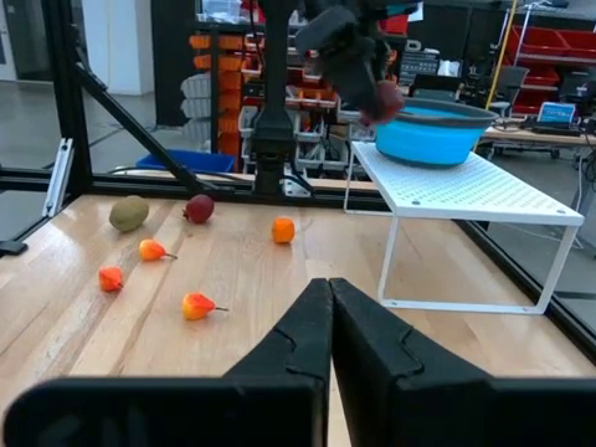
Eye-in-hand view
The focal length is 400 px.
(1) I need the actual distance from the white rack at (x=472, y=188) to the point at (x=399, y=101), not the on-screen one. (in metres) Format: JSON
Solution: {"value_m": 0.173}
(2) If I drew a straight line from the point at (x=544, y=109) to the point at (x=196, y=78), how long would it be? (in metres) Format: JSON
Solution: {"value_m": 2.180}
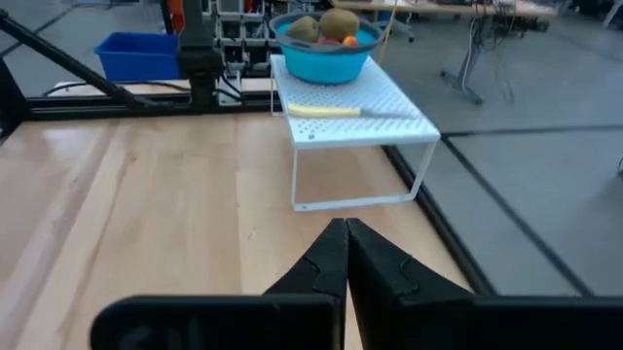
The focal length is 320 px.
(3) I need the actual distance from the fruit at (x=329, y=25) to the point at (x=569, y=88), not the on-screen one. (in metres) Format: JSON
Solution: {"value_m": 3.942}
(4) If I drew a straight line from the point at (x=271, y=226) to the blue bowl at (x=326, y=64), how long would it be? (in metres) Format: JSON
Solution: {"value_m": 0.269}
